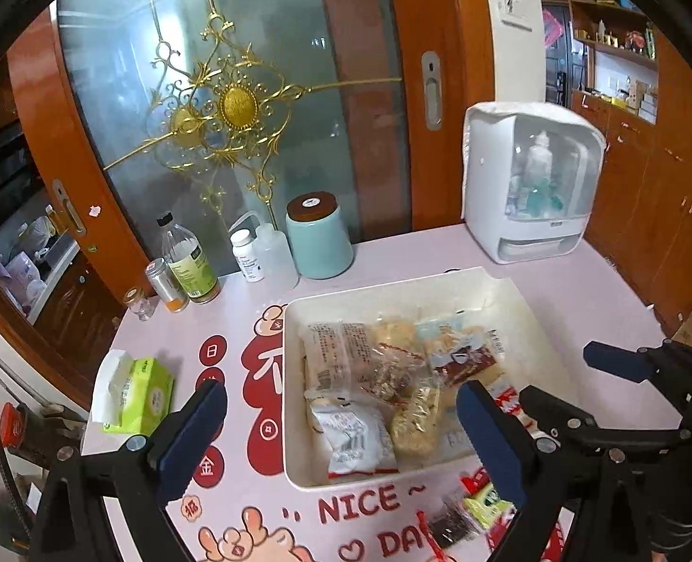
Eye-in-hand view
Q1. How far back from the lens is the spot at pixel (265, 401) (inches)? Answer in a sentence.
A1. In this image, the depth of the spot at pixel (265, 401) is roughly 14.7 inches.

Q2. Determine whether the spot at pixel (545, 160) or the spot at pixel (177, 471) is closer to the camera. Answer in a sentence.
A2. Of the spot at pixel (177, 471) and the spot at pixel (545, 160), the one nearer the lens is the spot at pixel (177, 471).

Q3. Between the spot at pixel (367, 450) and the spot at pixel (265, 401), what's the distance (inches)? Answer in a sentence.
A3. Going straight from the spot at pixel (367, 450) to the spot at pixel (265, 401) covers 7.2 inches.

